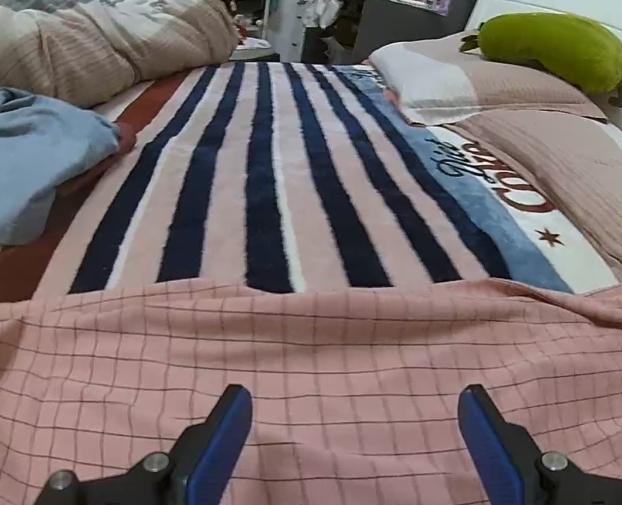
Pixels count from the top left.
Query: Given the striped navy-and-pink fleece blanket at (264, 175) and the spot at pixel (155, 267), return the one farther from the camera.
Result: the striped navy-and-pink fleece blanket at (264, 175)
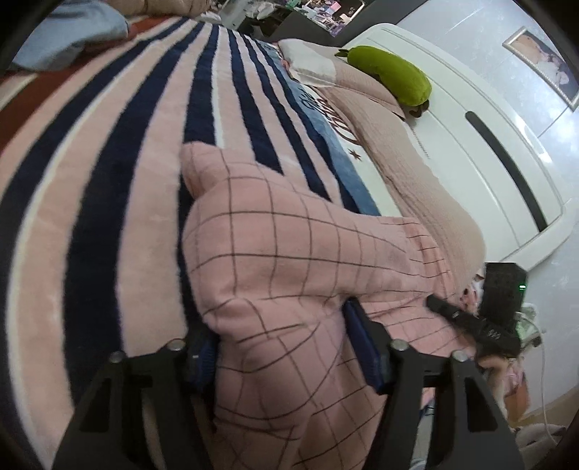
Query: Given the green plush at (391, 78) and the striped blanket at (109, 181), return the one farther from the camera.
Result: the green plush
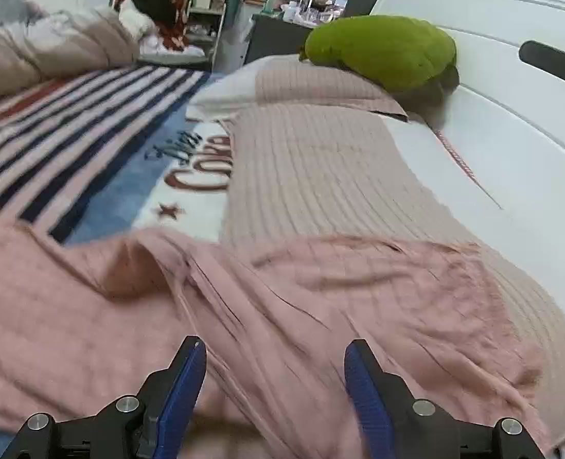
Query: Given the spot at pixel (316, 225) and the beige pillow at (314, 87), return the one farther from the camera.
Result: the beige pillow at (314, 87)
